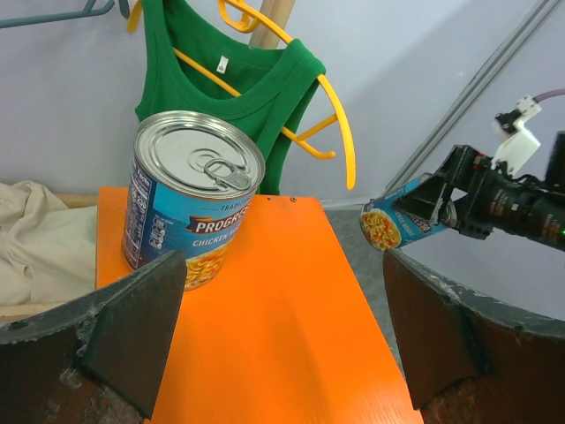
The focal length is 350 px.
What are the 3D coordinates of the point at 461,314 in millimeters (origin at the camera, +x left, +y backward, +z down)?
(-42, -82, 25)

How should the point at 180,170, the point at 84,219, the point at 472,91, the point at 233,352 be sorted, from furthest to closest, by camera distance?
the point at 472,91, the point at 84,219, the point at 233,352, the point at 180,170

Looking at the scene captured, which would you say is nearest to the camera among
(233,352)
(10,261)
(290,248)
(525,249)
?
(233,352)

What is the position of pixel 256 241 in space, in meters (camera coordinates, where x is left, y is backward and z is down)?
(0.031, -0.338, 0.030)

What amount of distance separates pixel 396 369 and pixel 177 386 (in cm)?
18.7

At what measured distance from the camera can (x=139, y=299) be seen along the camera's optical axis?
102 millimetres

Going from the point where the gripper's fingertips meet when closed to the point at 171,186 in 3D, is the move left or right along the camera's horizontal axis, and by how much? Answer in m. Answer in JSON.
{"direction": "left", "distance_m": 0.062}

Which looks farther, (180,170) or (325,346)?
(325,346)

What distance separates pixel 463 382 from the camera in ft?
0.264

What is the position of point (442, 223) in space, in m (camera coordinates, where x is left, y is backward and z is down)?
(-0.192, -0.425, 0.016)

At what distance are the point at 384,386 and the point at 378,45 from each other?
0.591m

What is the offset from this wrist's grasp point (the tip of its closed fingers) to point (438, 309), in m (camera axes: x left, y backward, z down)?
(-0.044, 0.056, 0.008)

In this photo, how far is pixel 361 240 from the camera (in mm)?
953

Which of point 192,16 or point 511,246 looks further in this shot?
point 511,246

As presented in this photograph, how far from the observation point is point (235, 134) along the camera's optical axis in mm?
252

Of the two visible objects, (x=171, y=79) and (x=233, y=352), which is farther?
(x=171, y=79)

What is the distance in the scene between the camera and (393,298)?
5.24 inches

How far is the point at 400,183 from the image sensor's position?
1.032 metres

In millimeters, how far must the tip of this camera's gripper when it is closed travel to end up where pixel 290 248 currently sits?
202

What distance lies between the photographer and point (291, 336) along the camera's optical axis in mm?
285

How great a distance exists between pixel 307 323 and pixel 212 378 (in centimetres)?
9.4

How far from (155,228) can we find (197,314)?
86 millimetres

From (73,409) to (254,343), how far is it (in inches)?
8.14

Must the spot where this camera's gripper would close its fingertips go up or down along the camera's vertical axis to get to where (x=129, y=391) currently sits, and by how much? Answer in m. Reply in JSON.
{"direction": "down", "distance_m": 0.031}

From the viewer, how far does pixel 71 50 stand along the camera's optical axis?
47.0 cm

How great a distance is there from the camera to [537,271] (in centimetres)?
74.7

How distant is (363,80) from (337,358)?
57.5cm
